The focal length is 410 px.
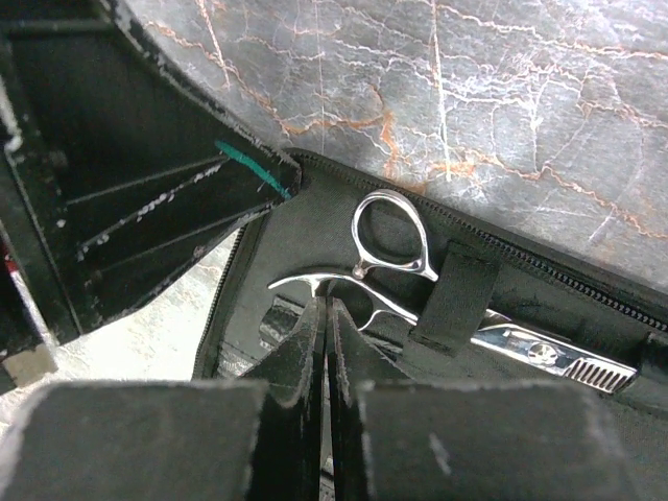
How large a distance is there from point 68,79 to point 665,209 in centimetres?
15.5

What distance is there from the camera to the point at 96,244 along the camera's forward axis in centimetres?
8.9

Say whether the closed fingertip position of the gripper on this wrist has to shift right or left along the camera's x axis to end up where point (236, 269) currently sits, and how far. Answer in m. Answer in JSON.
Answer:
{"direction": "left", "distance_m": 0.038}

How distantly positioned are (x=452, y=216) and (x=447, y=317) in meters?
0.034

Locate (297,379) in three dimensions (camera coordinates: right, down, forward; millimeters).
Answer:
(-7, 25, 80)

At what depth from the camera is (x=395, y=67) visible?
0.443ft

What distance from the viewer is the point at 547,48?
0.395 ft

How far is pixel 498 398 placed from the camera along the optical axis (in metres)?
0.034

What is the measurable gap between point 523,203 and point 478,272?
27 millimetres

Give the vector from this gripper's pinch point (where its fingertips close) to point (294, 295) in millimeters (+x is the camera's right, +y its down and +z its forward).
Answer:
(-13, -3, 17)

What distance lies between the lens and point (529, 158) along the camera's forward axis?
0.424ft

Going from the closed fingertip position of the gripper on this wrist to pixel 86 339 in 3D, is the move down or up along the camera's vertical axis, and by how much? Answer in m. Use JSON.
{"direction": "down", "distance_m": 0.026}

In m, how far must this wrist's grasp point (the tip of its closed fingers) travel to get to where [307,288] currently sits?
0.017

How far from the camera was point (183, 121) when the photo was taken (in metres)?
0.094

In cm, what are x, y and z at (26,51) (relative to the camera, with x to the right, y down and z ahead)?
(-4.7, -3.1, 6.2)

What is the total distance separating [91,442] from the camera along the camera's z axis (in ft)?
0.103

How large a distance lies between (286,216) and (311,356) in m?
0.074

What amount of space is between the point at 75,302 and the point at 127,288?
0.016 metres

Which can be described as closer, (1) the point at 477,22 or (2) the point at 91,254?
(2) the point at 91,254

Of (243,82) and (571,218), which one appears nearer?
(571,218)

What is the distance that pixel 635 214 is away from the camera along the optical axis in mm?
124

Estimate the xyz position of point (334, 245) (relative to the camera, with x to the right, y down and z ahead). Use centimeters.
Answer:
(0.1, -0.2, 15.5)

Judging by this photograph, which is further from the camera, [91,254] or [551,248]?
[551,248]

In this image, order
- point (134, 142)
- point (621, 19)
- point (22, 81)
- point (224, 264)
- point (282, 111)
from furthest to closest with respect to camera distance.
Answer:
point (224, 264)
point (282, 111)
point (621, 19)
point (134, 142)
point (22, 81)

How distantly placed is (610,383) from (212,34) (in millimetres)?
187

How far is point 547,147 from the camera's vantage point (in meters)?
0.127

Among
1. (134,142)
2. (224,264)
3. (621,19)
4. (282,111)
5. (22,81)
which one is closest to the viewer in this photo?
(22,81)
